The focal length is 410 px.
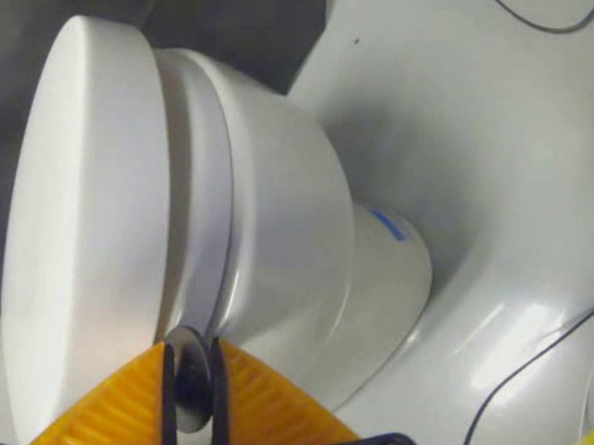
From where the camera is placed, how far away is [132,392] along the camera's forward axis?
0.10m

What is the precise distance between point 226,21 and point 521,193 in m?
0.51

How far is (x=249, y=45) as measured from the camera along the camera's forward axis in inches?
24.36

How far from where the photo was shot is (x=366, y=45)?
1.805ft

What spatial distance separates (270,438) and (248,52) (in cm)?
66.7

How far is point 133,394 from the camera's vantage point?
0.10 m

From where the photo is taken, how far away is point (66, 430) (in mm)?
76

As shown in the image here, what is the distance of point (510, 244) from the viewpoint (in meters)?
0.36

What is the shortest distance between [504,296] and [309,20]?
588 millimetres

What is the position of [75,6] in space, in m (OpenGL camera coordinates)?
(-0.290, 0.349, -0.429)

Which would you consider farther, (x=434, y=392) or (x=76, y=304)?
(x=434, y=392)

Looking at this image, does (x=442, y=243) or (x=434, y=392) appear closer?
(x=434, y=392)

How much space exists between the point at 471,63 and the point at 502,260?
25.9 cm

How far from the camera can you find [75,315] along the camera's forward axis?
0.11 metres

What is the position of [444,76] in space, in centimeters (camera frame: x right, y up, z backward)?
(19.3, 19.6, -45.2)

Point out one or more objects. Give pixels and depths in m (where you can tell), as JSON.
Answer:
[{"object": "seat", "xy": [196, 190]}, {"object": "bowl", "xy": [289, 228]}, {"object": "pale grey floor", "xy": [499, 105], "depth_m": 0.397}]

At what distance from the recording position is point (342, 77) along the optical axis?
22.74 inches

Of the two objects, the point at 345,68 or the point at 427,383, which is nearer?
the point at 427,383
